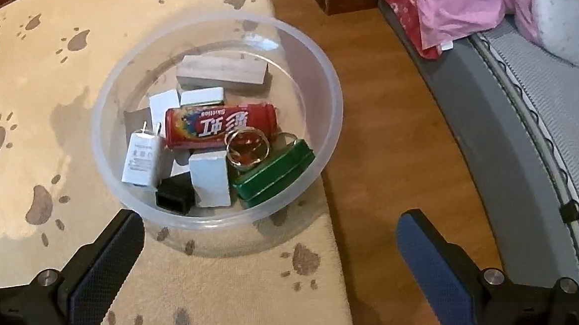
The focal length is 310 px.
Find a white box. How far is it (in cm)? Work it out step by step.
Pixel: (210, 178)
Opposite edges: (191, 181), (228, 178)
Apparent size = sqrt((228 - 191)^2 + (181 - 178)^2) = 37 px
Actual size ≈ 3.0 cm
Depth = focal length * actual size / apparent size = 310 * 3.0 / 37 = 25.1 cm
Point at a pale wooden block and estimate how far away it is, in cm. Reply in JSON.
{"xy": [223, 72], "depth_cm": 29.9}
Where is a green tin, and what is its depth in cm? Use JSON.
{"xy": [274, 178], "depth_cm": 21.6}
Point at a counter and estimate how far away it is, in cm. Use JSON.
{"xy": [20, 120], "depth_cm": 29.5}
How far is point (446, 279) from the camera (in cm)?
6.9
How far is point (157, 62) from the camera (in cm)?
32.7
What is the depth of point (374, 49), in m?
1.302
